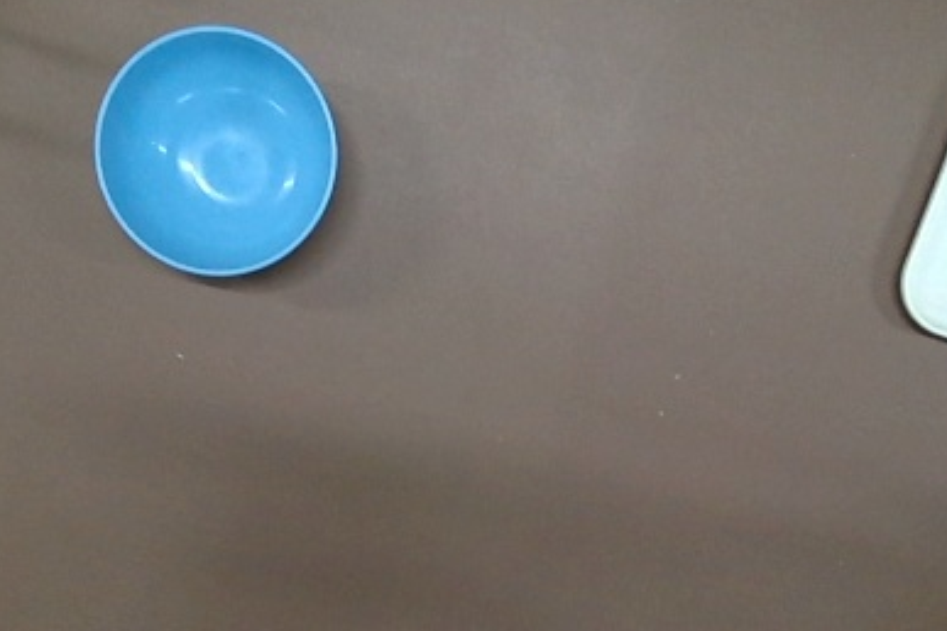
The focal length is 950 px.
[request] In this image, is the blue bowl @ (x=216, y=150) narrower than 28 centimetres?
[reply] yep
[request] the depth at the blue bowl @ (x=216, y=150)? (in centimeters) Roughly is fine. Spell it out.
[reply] fifty-five centimetres
